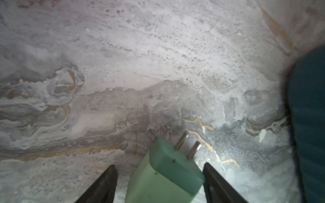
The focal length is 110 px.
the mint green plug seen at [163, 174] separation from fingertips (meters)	0.024
